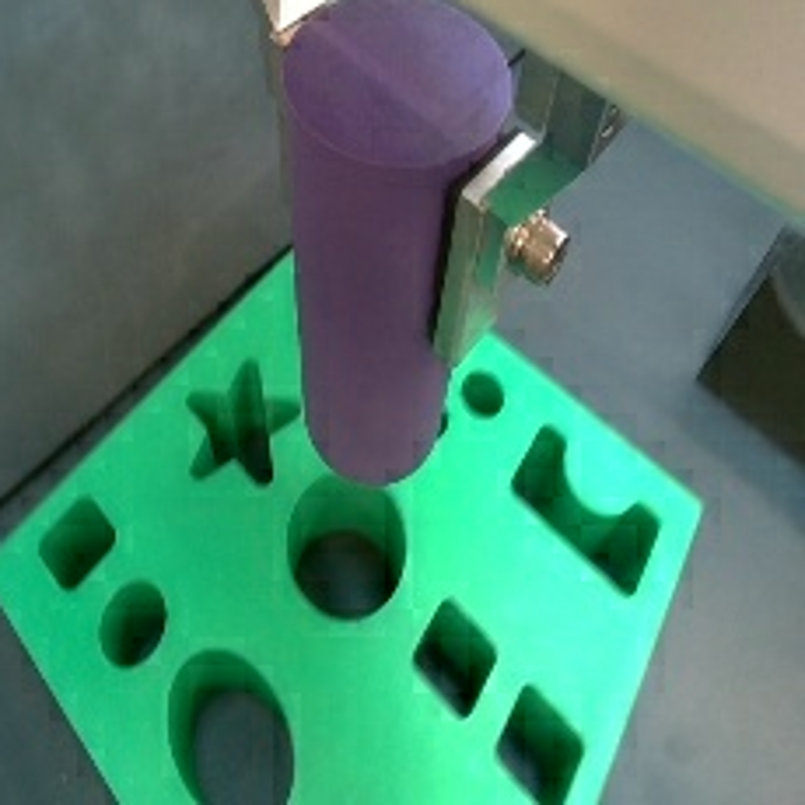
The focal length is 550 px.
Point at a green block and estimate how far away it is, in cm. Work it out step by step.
Position in the image: (505, 642)
Edge pixels: (67, 479), (634, 690)
Size in the image = √((634 − 67)² + (690 − 479)²) = 605 px
Physical size ≈ 24.7 cm
Distance from the camera = focal length × physical size ÷ size in the image = 550 × 24.7 ÷ 605 = 22.5 cm
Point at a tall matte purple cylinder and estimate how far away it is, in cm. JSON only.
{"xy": [390, 99], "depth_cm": 11.3}
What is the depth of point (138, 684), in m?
0.21
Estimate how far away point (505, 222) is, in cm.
10.3
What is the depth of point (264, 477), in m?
0.30
